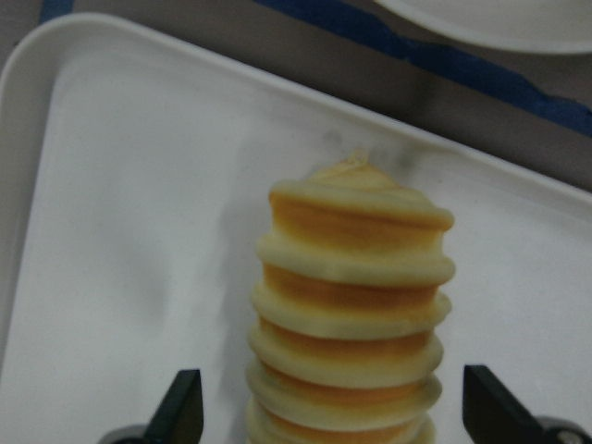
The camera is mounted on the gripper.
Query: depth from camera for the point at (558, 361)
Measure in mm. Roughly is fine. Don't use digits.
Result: One hundred seventy millimetres.
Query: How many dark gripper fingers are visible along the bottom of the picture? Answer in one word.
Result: Two
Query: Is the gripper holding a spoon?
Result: No, it isn't
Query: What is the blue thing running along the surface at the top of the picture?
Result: A strip of blue tape
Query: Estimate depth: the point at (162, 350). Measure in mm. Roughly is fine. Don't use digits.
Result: One hundred seventy-five millimetres.
